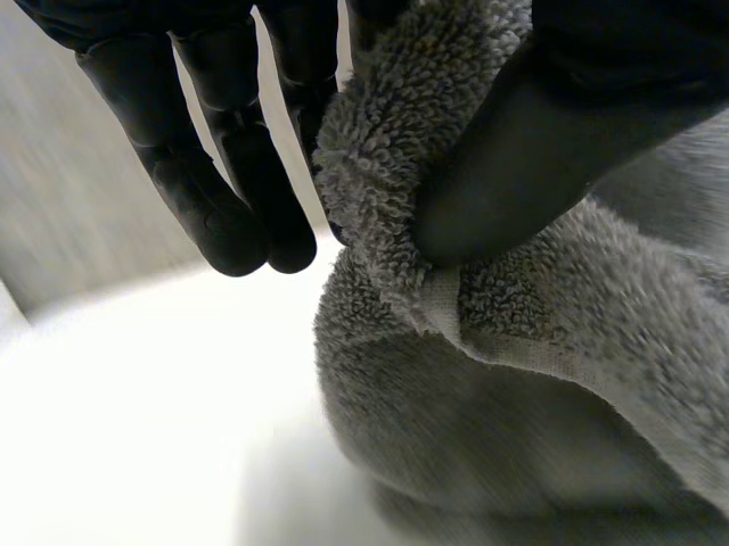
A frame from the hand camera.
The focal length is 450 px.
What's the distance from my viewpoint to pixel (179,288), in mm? about 620 millimetres
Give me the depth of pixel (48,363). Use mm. about 482 millimetres
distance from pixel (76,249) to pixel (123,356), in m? about 0.306 metres
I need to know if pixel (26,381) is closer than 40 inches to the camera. yes
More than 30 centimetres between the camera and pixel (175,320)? yes
